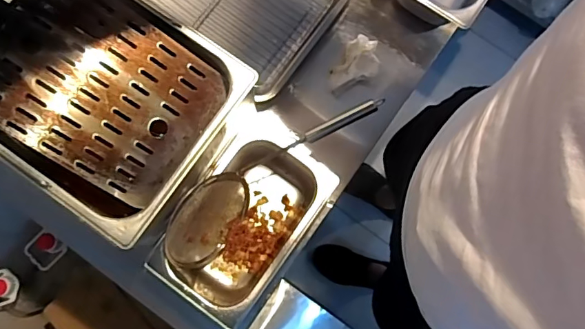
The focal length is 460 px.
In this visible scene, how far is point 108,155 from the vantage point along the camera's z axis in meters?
0.577

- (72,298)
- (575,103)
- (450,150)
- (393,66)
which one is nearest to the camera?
(575,103)

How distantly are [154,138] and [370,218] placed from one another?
42.25 inches

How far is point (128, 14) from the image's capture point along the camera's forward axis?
22.04 inches

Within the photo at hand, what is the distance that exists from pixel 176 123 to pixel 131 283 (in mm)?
314

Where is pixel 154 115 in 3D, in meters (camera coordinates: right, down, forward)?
(-0.176, -0.062, 0.584)

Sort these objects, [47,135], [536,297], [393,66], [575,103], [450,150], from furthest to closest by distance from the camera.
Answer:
1. [393,66]
2. [47,135]
3. [450,150]
4. [536,297]
5. [575,103]

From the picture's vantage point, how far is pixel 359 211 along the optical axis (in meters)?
1.544

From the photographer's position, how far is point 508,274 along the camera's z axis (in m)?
0.317

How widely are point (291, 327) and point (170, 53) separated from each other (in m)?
0.460

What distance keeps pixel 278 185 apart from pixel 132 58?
313 mm

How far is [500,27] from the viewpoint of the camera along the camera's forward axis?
5.397 ft

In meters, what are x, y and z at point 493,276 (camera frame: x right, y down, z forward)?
(0.142, 0.079, 0.334)

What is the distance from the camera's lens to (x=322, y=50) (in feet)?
2.635

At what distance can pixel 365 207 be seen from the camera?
60.91 inches

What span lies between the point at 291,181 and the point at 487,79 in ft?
3.722

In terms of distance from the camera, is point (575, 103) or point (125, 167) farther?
point (125, 167)

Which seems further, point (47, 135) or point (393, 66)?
point (393, 66)

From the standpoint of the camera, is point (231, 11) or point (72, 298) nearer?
point (231, 11)

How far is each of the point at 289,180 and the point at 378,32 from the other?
31.2 centimetres

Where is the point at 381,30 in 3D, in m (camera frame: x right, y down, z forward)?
(0.159, -0.240, 0.831)

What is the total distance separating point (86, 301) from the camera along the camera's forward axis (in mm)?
1120

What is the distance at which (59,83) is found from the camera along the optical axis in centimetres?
54.8
